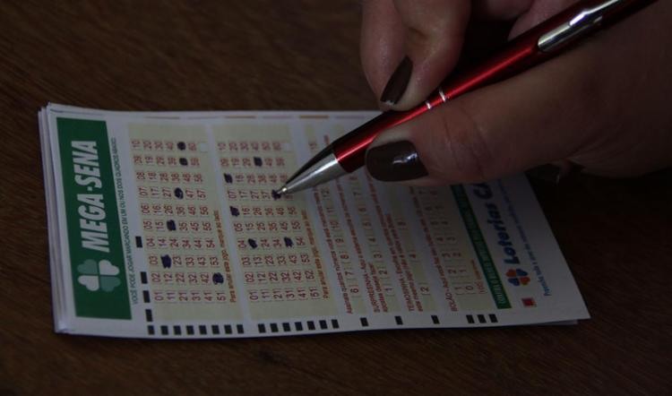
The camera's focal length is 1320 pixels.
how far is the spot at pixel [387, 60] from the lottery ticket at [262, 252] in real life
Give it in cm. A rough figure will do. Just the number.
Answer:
9
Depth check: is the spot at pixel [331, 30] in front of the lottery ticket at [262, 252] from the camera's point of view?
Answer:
no
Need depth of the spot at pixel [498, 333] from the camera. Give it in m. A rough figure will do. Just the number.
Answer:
0.42
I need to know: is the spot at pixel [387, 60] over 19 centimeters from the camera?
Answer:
yes
